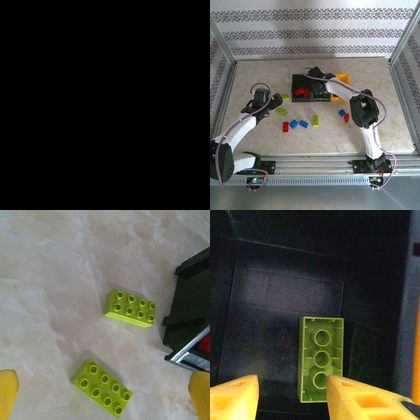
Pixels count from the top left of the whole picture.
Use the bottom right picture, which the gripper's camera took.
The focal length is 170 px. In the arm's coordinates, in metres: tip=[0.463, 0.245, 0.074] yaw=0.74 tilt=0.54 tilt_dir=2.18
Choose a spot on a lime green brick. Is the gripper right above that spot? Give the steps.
Lime green brick: pixel (321, 358)
Spot straight below the gripper: (287, 364)
Gap right in the picture ≈ 0.026 m
Gap up in the picture ≈ 0.008 m
Picture right, in the arm's axes = (cos(yaw), sin(yaw)) = (cos(0.74), sin(0.74)) = (0.738, 0.674)
Picture up, in the arm's axes = (-sin(yaw), cos(yaw)) = (-0.674, 0.738)
Move = gap right × picture right + gap up × picture up = 0.026 × (0.738, 0.674) + 0.008 × (-0.674, 0.738) = (0.014, 0.023) m
Target = tip + move = (0.463, 0.245) + (0.014, 0.023) = (0.477, 0.268) m
Length of the move = √(0.014² + 0.023²) = 0.027 m
Lined up (within 0.02 m)? 0.027 ≥ 0.02, so no
